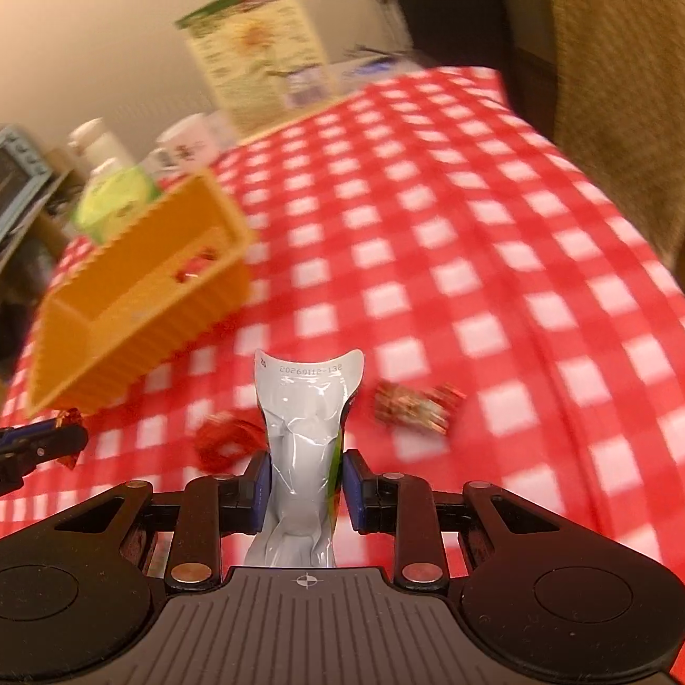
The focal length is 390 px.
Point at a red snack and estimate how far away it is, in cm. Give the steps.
Position in the image: (399, 405)
Edge pixels: (375, 395), (455, 411)
Apparent size = sqrt((455 - 375)**2 + (411 - 395)**2) = 82 px
Actual size ~ 5.1 cm
Distance from the camera = focal length * actual size / apparent size = 390 * 5.1 / 82 = 24.3 cm
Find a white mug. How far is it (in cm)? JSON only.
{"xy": [191, 146], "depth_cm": 53.4}
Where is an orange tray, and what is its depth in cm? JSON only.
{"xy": [124, 312], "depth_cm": 43.8}
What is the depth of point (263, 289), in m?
0.351
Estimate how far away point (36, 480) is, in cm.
35.6
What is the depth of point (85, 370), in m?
0.298
